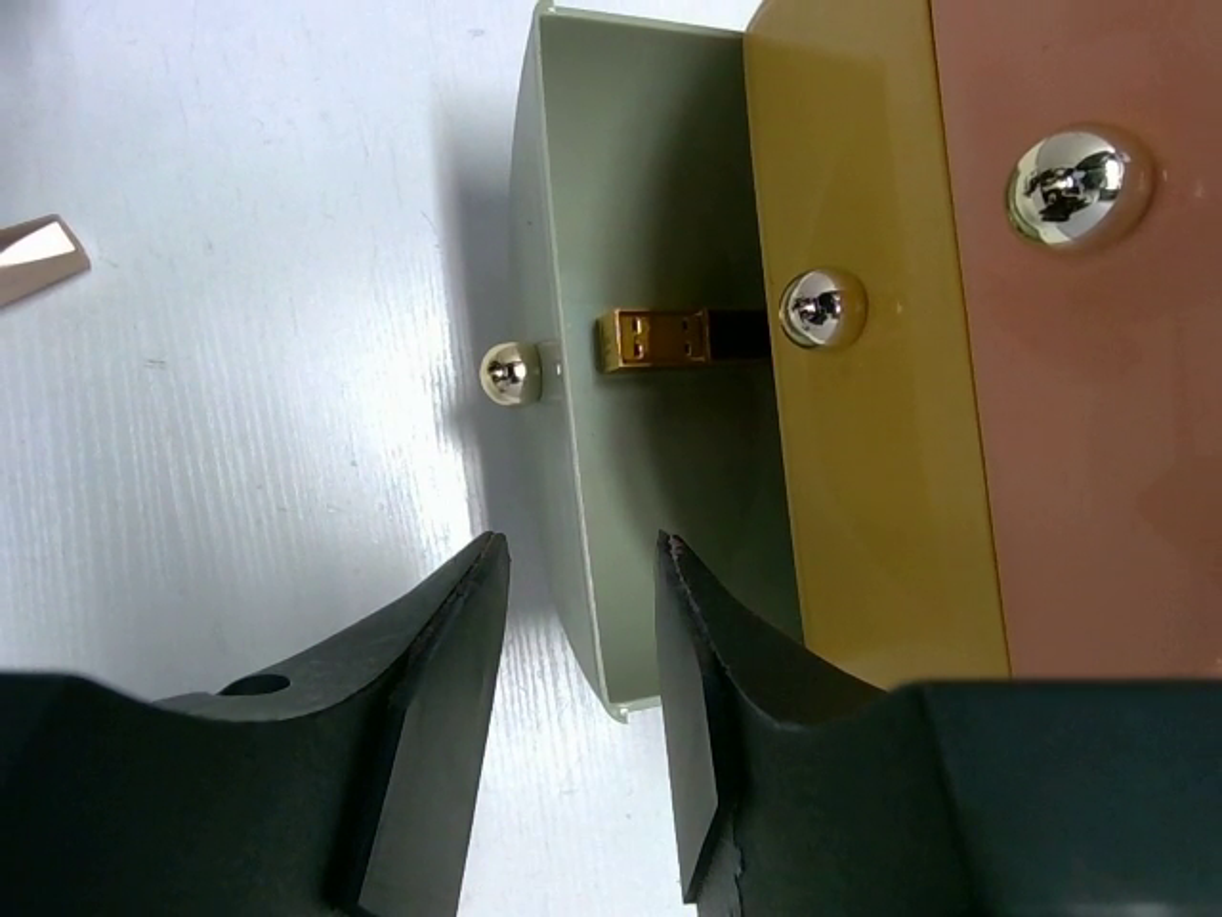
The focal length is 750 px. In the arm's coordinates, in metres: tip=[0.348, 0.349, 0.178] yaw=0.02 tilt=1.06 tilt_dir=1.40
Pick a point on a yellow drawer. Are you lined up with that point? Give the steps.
Yellow drawer: pixel (860, 480)
Going straight down, the gripper lands at: (465, 563)
Error right in the picture ≈ 0.085 m
Error up in the picture ≈ 0.022 m
Picture right, in the arm's axes = (cos(yaw), sin(yaw)) = (cos(0.02), sin(0.02)) = (1.000, 0.020)
Picture up, in the arm's axes = (-sin(yaw), cos(yaw)) = (-0.020, 1.000)
Move = error right × picture right + error up × picture up = 0.085 × (1.000, 0.020) + 0.022 × (-0.020, 1.000) = (0.085, 0.024) m
Target = tip + move = (0.348, 0.349) + (0.085, 0.024) = (0.433, 0.373) m
Length of the move = √(0.085² + 0.024²) = 0.088 m
Lined up (within 0.02 m)? 0.088 ≥ 0.02, so no
